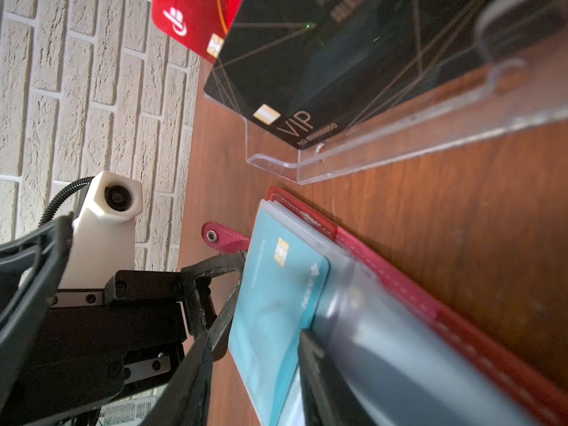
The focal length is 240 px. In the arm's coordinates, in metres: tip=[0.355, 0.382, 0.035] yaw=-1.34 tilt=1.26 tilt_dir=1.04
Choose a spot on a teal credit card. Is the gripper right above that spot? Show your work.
Teal credit card: at (279, 295)
Spot straight below the gripper: (283, 340)
Gap right in the image ≈ -0.002 m
Gap up in the image ≈ 0.017 m
Image right, in the arm's axes = (cos(yaw), sin(yaw)) = (cos(-1.34), sin(-1.34)) = (0.229, -0.973)
Image up, in the arm's axes = (-sin(yaw), cos(yaw)) = (0.973, 0.229)
Move = gap right · image right + gap up · image up = -0.002 · (0.229, -0.973) + 0.017 · (0.973, 0.229) = (0.016, 0.006) m
Target = tip + move = (0.355, 0.382) + (0.016, 0.006) = (0.371, 0.388) m
Distance to move = √(0.016² + 0.006²) = 0.017 m
Lined up (within 0.02 m)? 0.017 < 0.02, so yes
